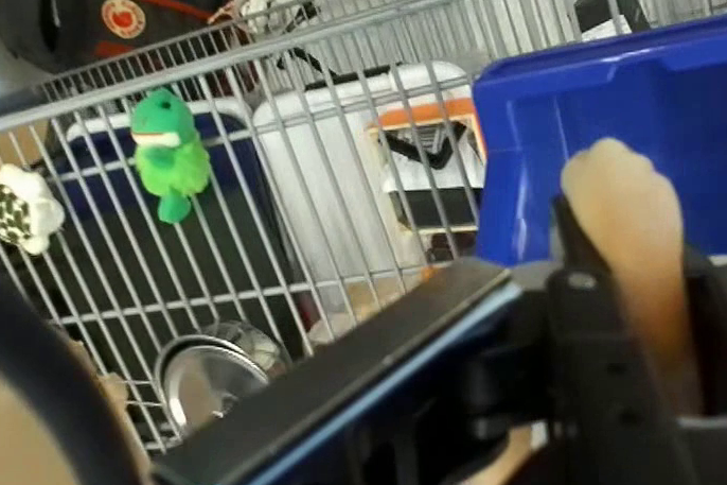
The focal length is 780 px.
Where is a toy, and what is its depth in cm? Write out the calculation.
Pixel: (171, 153)
Opposite edges: (146, 96), (190, 209)
Apparent span = √((190 - 146)² + (209 - 96)²) = 121 px
Physical span ≈ 7.1 cm
Depth = focal length × physical span / apparent span = 780 × 7.1 / 121 = 45.8 cm
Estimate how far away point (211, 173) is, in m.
0.475
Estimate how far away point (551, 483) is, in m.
0.084
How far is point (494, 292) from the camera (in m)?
0.119
